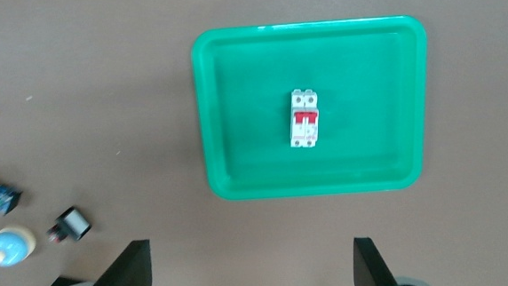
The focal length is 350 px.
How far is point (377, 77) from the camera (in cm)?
51.9
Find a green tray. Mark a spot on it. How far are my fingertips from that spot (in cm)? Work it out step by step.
Where the fingertips would meet: pixel (252, 244), depth ≈ 16.4 cm
Green tray: pixel (364, 65), depth ≈ 51.5 cm
Forward = object depth - fingertip depth = 51.5 - 16.4 = 35.1 cm
Right of the fingertips ≈ 14.5 cm
Down from the fingertips ≈ -14.1 cm
Distance = sqrt(forward^2 + right^2 + down^2) = sqrt(35.1^2 + 14.5^2 + (-14.1)^2) = 40.5 cm
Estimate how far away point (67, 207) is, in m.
0.58
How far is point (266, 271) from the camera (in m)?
0.61
